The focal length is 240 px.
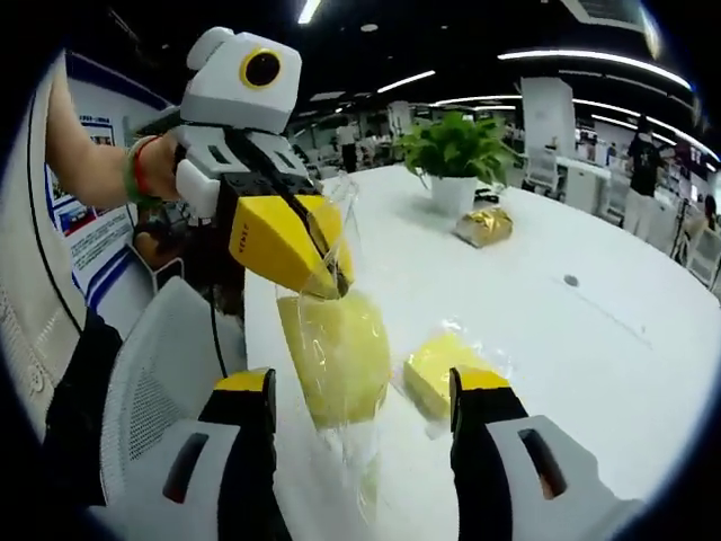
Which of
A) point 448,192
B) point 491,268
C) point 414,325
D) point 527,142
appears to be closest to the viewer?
point 414,325

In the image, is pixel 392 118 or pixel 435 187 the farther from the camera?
pixel 392 118

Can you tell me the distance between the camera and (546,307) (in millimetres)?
318

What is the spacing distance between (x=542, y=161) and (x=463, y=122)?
289.6cm

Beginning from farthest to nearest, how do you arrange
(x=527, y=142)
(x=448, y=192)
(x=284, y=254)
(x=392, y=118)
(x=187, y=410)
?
(x=392, y=118)
(x=527, y=142)
(x=448, y=192)
(x=187, y=410)
(x=284, y=254)

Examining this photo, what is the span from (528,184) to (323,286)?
360.9 centimetres

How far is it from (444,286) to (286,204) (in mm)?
384

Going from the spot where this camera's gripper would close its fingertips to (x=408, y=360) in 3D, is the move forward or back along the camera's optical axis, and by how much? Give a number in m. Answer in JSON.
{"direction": "forward", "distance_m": 0.127}

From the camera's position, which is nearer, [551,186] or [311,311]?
[311,311]

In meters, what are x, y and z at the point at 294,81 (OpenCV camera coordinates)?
(-0.046, -0.127, 0.122)

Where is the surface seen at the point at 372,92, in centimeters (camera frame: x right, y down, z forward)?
(22.8, -389.7, 431.3)

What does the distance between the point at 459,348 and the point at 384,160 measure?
5.135 metres

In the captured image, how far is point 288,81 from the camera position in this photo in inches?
4.66

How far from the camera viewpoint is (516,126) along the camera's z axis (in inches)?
136.14

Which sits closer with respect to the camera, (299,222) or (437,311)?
(299,222)

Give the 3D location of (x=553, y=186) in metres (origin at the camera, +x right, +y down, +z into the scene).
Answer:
(2.444, -1.023, 2.181)

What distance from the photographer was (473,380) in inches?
3.54

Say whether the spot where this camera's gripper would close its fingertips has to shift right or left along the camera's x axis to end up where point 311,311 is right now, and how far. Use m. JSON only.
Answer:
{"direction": "left", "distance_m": 0.030}

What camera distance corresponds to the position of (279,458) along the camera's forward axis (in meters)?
0.192

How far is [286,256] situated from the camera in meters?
0.082

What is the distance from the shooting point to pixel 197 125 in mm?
99

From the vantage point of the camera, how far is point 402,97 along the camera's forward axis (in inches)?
166.49

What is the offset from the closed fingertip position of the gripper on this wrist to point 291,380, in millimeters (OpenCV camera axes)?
(-110, 103, 166)

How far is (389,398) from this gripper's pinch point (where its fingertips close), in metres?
0.165

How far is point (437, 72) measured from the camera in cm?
362.7

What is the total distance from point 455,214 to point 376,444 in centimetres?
66.7

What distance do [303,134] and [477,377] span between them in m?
6.007
